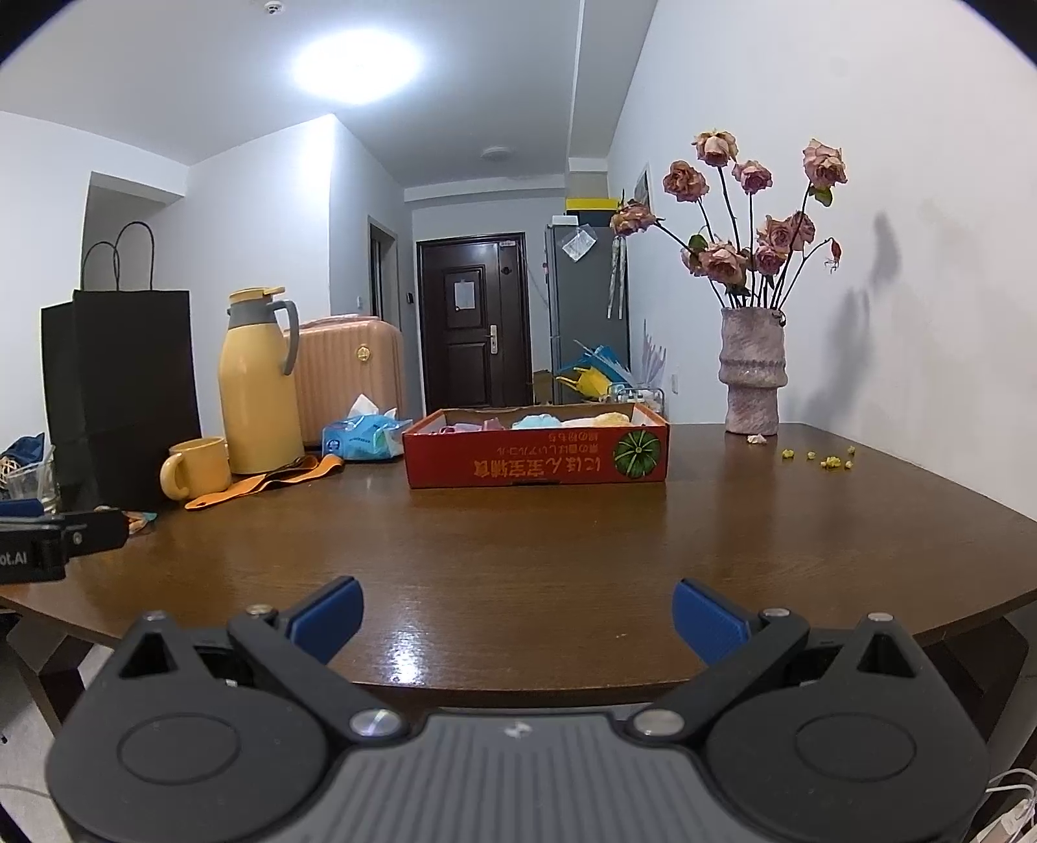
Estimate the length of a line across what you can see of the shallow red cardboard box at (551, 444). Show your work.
True span ≈ 32.3 cm
Edge pixels: (404, 448), (671, 441)
Apparent span = √((671 - 404)² + (448 - 441)²) = 267 px
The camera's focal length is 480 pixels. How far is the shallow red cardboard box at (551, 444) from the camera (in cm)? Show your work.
Depth = focal length × true span / apparent span = 480 × 32.3 / 267 = 58.1 cm
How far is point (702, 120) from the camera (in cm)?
127.6
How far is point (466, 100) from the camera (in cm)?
260.1
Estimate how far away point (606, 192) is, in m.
3.516
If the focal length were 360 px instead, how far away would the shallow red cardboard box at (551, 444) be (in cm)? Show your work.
Depth = focal length × true span / apparent span = 360 × 32.3 / 267 = 43.6 cm
